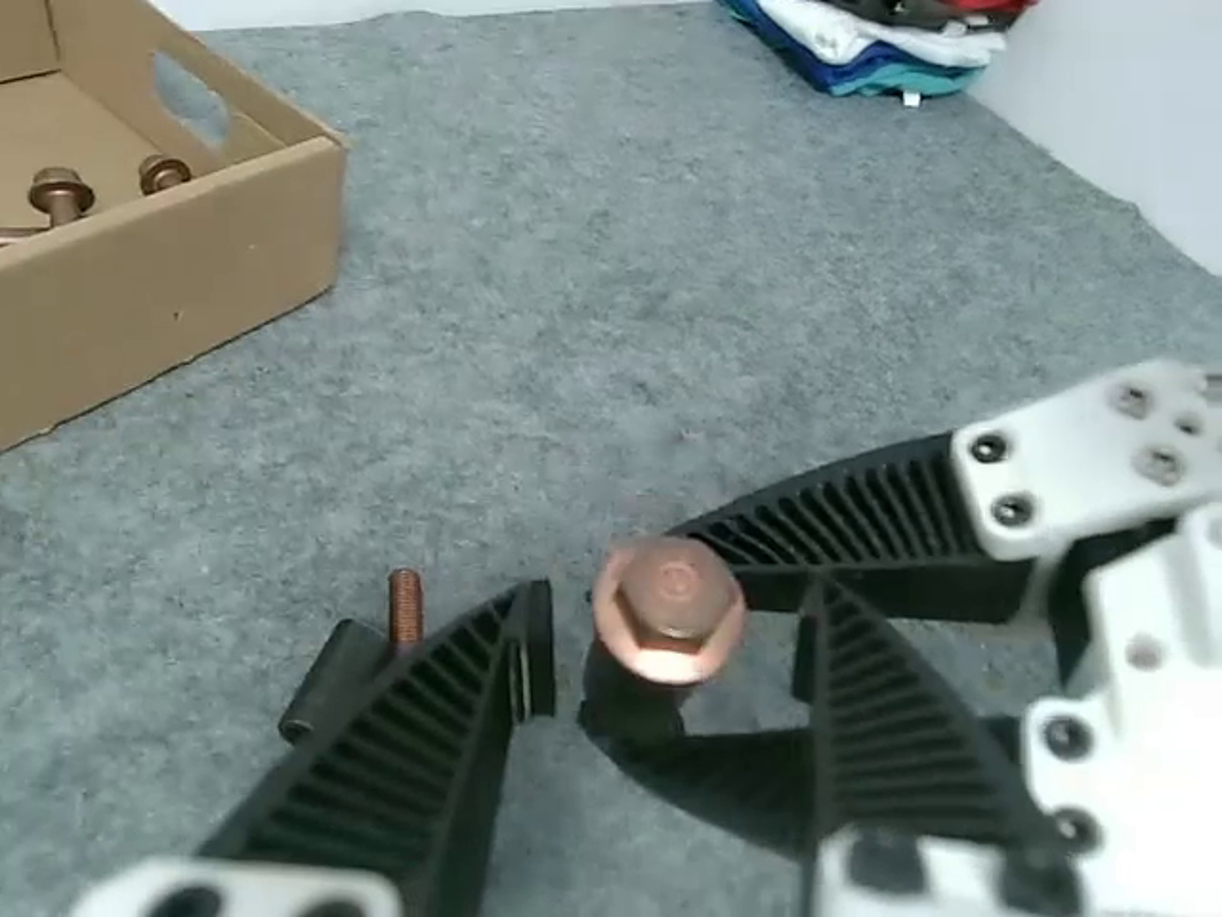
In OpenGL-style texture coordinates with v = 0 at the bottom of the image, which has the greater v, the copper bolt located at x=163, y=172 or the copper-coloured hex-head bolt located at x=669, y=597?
the copper bolt
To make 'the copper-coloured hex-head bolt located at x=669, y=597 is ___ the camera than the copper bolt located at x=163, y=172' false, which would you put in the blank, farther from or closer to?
farther from
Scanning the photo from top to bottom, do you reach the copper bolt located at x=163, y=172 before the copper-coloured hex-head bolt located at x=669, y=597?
yes
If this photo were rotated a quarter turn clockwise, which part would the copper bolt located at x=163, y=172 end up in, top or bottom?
top
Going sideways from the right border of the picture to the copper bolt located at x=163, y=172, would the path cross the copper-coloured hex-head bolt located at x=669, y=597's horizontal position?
yes
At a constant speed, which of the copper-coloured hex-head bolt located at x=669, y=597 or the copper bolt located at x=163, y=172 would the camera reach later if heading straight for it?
the copper bolt
